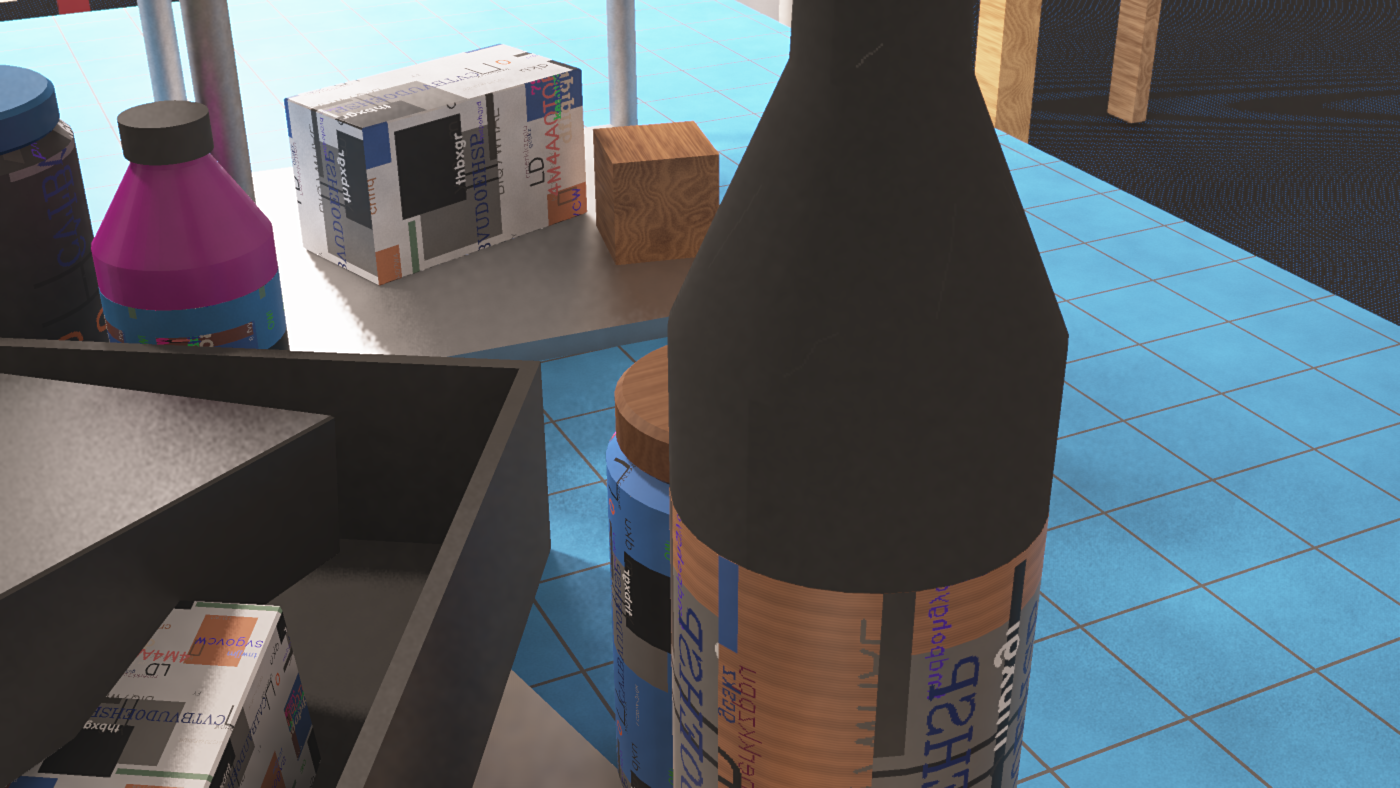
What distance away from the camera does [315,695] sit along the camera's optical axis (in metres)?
0.49

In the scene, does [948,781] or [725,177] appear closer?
[948,781]

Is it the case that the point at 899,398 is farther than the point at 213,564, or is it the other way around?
the point at 213,564

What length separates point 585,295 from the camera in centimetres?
73.9

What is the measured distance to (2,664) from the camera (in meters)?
0.34

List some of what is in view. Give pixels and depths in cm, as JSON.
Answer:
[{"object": "box", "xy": [437, 159], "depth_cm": 74.8}]

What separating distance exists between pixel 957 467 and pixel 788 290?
4.3cm

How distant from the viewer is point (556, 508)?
1.953 feet

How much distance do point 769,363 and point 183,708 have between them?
18.0cm

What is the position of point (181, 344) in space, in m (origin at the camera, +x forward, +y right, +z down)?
(0.549, -0.179, -0.017)

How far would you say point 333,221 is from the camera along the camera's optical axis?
0.76 m

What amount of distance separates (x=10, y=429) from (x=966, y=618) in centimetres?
28.2

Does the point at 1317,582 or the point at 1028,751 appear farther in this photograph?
the point at 1317,582

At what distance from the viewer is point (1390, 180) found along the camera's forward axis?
318.2cm

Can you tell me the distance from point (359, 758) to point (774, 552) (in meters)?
0.13

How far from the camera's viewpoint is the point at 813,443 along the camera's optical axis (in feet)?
0.91

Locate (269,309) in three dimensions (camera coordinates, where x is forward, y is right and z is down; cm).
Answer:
(56.6, -15.3, -3.0)

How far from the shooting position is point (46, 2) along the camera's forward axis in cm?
444.7
